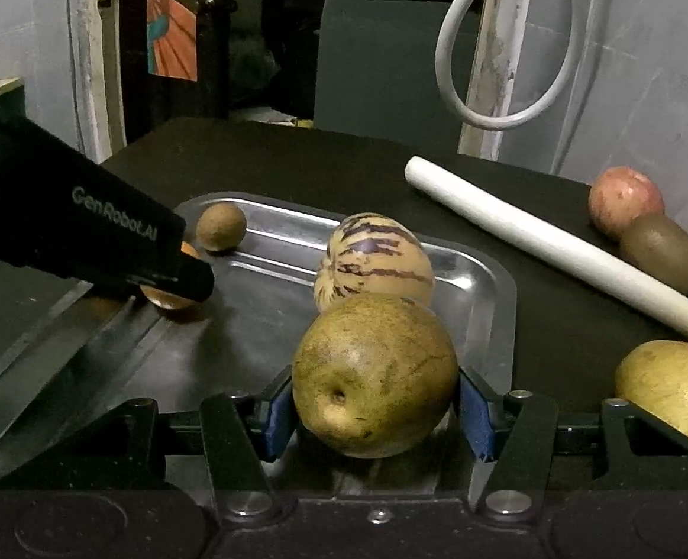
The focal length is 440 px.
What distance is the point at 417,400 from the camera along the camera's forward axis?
4.46 inches

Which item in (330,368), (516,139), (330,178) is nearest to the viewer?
(330,368)

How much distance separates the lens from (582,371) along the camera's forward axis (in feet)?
0.623

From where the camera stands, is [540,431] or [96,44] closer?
[540,431]

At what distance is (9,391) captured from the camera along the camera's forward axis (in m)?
0.145

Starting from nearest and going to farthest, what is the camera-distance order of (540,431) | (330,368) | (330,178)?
(540,431), (330,368), (330,178)

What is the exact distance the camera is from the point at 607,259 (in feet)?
0.753

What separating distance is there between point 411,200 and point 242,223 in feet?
0.421

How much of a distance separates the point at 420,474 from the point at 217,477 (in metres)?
0.102

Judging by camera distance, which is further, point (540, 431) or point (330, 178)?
point (330, 178)

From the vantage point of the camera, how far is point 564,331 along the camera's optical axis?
21.3 centimetres

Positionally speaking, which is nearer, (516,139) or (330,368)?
(330,368)

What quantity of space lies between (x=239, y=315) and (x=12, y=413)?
0.391ft

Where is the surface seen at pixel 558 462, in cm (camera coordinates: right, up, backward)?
(8.1, -7.2, -14.7)

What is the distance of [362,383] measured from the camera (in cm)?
11.1

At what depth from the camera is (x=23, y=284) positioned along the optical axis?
0.212 meters

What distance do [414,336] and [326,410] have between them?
0.031m

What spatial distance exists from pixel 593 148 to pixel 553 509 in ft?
1.674

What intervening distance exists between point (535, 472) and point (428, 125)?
0.991 meters

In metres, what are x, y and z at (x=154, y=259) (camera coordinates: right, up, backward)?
(-0.048, 0.005, -0.105)

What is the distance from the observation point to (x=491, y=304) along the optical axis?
0.208 meters

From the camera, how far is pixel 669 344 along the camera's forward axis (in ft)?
0.467

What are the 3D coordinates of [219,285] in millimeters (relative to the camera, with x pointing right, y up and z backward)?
(-65, -3, -225)
